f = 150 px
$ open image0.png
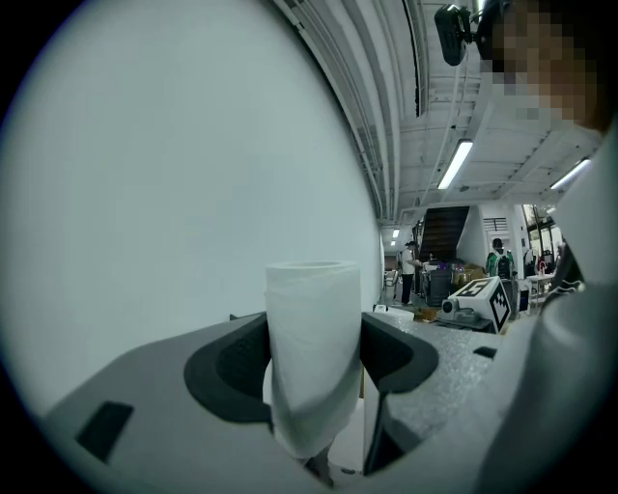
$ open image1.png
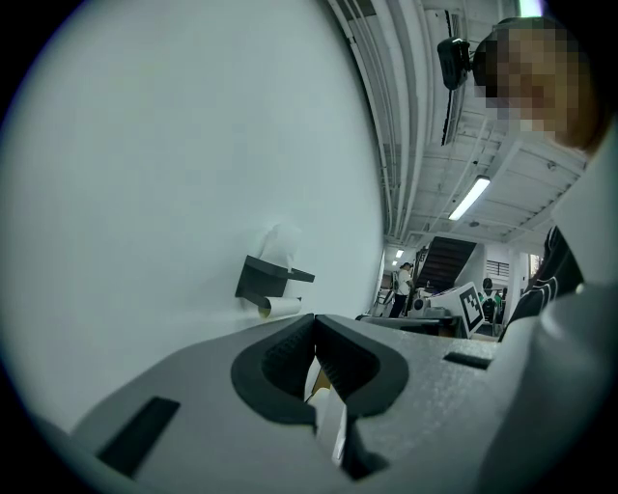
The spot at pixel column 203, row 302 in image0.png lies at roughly 0.19 m from the camera.
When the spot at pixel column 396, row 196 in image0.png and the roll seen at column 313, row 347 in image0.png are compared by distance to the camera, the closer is the roll seen at column 313, row 347 in image0.png.
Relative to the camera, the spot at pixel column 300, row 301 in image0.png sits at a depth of 0.06 m.
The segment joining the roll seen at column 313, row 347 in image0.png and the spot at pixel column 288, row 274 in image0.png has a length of 0.04 m.
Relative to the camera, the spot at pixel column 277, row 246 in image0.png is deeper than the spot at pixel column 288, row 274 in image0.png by 0.28 m.
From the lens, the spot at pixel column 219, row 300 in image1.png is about 0.26 m away.
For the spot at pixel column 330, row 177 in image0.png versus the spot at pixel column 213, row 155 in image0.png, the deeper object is the spot at pixel column 330, row 177 in image0.png.
